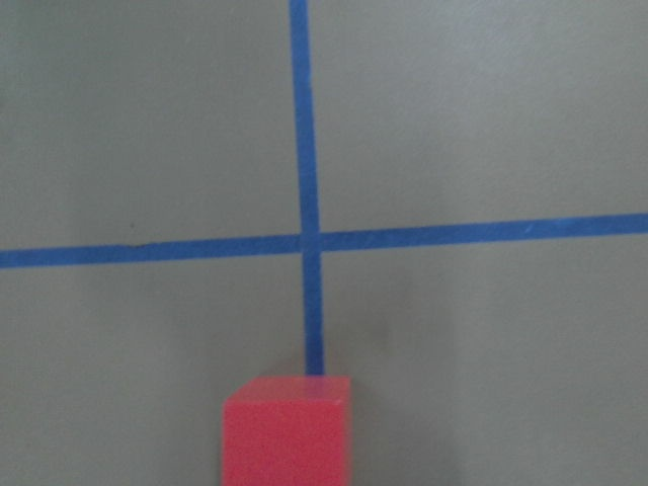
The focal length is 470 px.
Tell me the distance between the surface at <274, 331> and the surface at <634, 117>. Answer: Somewhere around 0.213m.
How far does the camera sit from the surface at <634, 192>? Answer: Maybe 0.232m.
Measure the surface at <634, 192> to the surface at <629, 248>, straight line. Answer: The distance is about 0.028m.
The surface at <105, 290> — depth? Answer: About 0.256m.
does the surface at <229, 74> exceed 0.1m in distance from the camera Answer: Yes.
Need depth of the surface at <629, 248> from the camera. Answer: Approximately 0.231m.
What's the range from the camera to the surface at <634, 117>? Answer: About 0.235m.
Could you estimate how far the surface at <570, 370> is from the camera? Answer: Around 0.231m.
